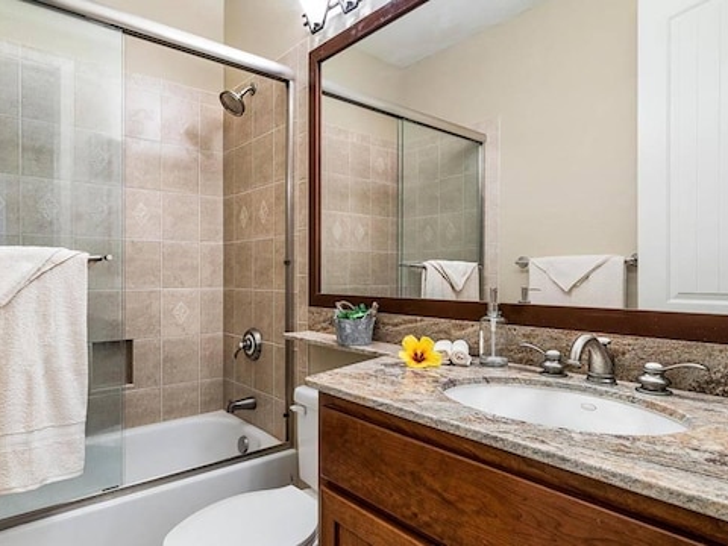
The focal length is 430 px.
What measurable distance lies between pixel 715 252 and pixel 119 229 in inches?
64.4

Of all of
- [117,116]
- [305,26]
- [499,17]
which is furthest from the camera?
[305,26]

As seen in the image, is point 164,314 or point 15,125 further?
point 164,314

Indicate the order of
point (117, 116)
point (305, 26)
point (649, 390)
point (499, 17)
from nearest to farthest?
1. point (649, 390)
2. point (499, 17)
3. point (117, 116)
4. point (305, 26)

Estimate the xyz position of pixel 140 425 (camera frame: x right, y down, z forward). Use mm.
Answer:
(-1067, 724, 1970)

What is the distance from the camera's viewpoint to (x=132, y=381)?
1945mm

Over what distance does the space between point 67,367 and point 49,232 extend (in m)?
0.46

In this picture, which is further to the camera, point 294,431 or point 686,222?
point 294,431

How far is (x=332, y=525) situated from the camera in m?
0.88

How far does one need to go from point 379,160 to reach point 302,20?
2.61 ft

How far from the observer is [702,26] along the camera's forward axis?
88cm

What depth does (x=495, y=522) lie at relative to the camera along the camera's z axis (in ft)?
2.04

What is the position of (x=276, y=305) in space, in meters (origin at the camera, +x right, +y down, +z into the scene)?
(-0.40, 0.15, 1.92)

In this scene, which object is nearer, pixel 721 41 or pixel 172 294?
pixel 721 41

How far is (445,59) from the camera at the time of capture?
4.34ft

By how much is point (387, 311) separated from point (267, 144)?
1036 millimetres

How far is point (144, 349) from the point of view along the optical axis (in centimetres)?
199

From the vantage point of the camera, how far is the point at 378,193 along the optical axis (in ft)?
5.12

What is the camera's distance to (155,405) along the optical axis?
6.65 ft

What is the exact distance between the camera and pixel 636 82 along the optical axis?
96 cm

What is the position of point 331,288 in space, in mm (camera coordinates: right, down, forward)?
(-135, 64, 1711)

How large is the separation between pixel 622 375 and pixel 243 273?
1.68 metres

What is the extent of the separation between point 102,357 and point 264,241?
85 centimetres
